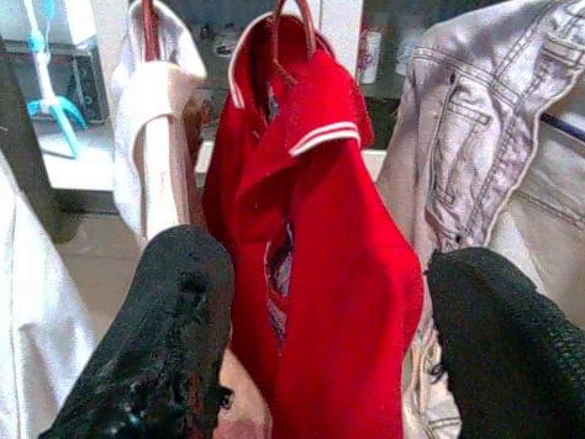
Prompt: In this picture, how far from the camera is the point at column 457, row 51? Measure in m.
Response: 0.380 meters

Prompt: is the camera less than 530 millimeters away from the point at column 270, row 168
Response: yes

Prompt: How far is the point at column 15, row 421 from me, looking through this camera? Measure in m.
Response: 0.275 meters

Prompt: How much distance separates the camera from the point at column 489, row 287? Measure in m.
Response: 0.081 meters

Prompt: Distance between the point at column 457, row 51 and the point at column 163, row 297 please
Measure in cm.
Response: 36.9 centimeters

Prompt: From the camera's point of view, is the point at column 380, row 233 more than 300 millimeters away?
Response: no

